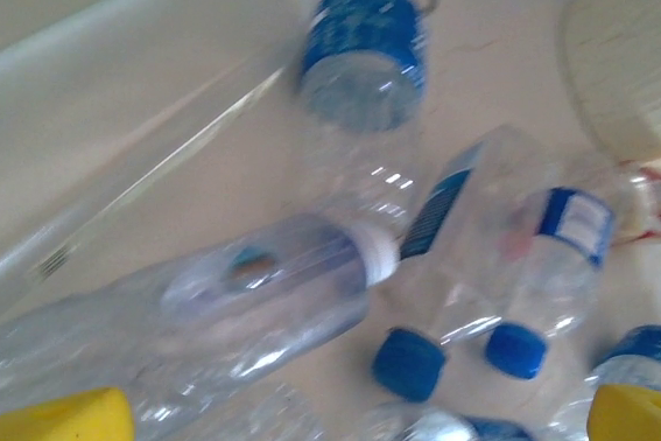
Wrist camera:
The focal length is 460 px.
Query: Assuming the lens faces north, is the long bottle located at (185, 330) east or west of the white cap located at (375, 243)?
A) east B) west
Result: B
Query: If the long bottle located at (185, 330) and the white cap located at (375, 243) traded places, would the long bottle located at (185, 330) then be on the left or right of the white cap located at (375, 243) in the photo?
A) right B) left
Result: A
